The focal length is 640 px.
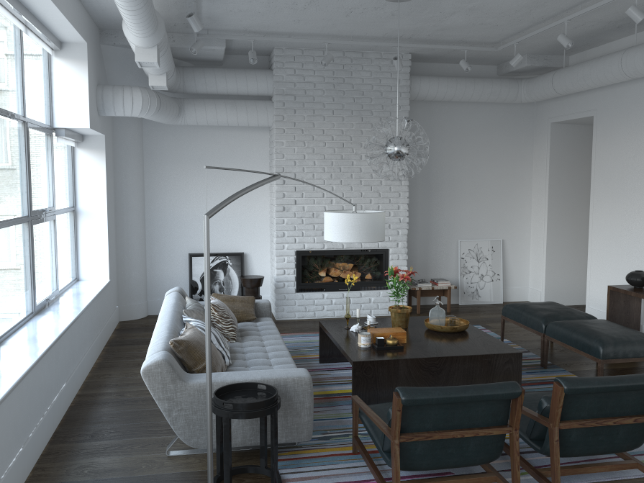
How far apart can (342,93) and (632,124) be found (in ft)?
10.5

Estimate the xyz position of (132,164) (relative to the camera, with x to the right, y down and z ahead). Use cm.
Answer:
(-225, -91, 760)

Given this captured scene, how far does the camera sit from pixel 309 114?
7.55m

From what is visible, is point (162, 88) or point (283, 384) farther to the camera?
point (162, 88)

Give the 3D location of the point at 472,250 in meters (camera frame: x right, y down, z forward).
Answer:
(2.05, 0.13, 8.68)

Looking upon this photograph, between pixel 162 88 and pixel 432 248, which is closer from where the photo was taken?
pixel 162 88

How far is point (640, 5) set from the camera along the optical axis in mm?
5584

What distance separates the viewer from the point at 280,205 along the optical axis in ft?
24.9

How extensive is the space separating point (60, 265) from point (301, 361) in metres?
22.8

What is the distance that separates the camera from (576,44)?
7.22 metres

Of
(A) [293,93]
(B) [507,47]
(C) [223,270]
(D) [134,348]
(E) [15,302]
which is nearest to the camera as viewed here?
(D) [134,348]

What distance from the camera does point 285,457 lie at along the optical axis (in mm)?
3869

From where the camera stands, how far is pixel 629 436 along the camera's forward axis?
3372mm

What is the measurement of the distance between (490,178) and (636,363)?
348cm

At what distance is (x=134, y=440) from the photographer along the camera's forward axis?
4.16 metres

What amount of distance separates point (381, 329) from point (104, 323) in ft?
10.3

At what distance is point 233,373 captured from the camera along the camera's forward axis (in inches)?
150

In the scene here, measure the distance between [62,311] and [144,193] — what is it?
278 cm

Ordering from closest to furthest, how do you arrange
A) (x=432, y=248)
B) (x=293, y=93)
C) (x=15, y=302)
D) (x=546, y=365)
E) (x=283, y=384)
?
(x=283, y=384) → (x=546, y=365) → (x=293, y=93) → (x=432, y=248) → (x=15, y=302)

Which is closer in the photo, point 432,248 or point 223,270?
point 223,270

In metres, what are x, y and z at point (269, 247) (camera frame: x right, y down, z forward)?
(-0.67, 0.07, 8.21)

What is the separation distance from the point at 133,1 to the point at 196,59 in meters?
3.73

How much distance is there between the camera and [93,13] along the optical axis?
5972mm
